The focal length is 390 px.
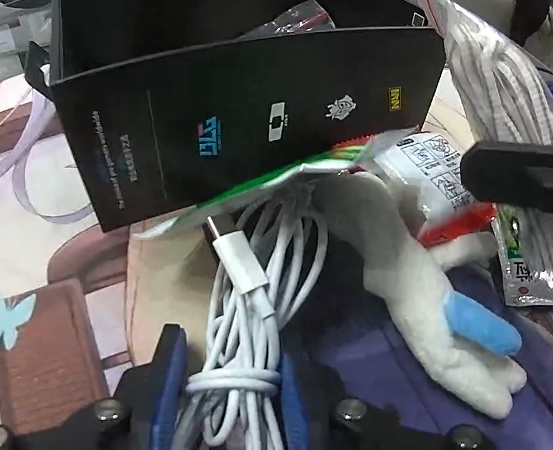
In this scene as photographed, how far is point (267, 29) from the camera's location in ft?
0.774

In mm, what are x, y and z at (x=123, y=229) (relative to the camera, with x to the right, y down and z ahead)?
(-65, 2, 157)

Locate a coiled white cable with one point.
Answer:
(241, 359)

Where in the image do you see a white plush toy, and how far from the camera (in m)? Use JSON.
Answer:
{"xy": [436, 321], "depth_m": 0.122}

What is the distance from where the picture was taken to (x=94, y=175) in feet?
0.443

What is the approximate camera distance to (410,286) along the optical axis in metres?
0.128

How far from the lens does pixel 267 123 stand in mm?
156

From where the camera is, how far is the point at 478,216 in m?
0.158

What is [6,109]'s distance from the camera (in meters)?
0.210

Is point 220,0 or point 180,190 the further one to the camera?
point 220,0

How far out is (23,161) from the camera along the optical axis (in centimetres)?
17.9

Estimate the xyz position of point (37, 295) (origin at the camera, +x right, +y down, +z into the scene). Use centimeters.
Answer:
(-9.5, 2.8, 13.2)

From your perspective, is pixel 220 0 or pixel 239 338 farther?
pixel 220 0

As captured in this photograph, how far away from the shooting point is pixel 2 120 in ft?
0.663

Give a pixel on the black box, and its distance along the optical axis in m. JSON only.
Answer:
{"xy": [234, 94], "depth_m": 0.138}

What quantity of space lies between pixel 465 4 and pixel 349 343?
4.845ft

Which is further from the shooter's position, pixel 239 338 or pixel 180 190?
pixel 180 190

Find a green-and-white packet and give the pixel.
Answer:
(272, 178)

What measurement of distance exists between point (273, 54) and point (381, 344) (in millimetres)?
113

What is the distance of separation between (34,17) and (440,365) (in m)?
0.500

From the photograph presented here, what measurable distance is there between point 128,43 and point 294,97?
123 millimetres
